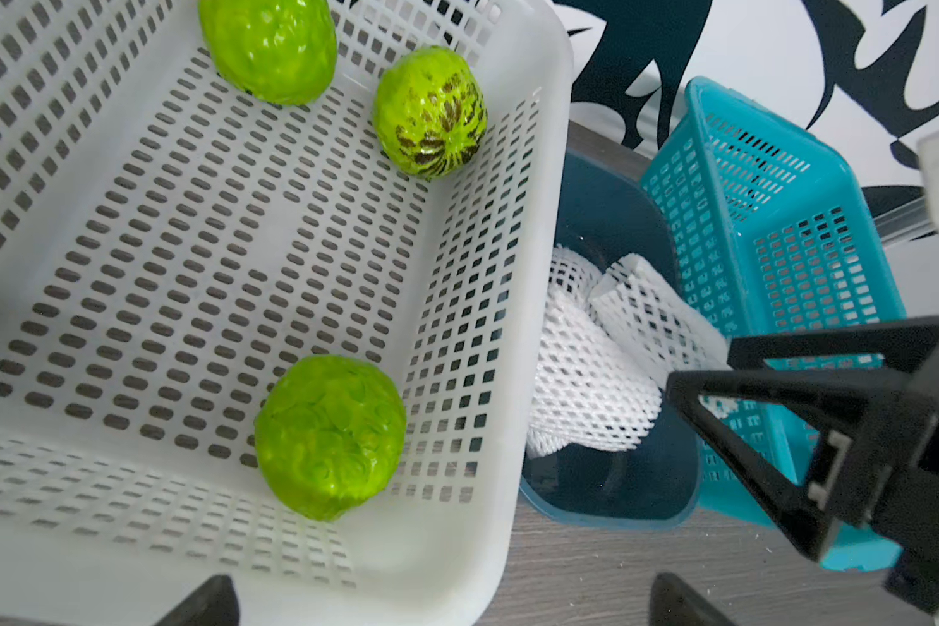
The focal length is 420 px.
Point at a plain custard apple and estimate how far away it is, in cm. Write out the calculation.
Location: (268, 44)
Edge pixels: (210, 50), (337, 50)
Apparent size = 337 - 210 = 127 px
Real size: about 7.1 cm
Depth = focal length * real size / apparent size = 420 * 7.1 / 127 = 23.5 cm
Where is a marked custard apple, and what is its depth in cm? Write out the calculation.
Location: (431, 112)
Edge pixels: (378, 138), (480, 89)
Apparent size = sqrt((480 - 378)^2 + (138 - 89)^2) = 113 px
Real size: about 7.1 cm
Depth = focal length * real size / apparent size = 420 * 7.1 / 113 = 26.4 cm
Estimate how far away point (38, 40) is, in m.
0.189
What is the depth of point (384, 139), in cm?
27.6
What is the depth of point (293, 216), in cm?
27.1
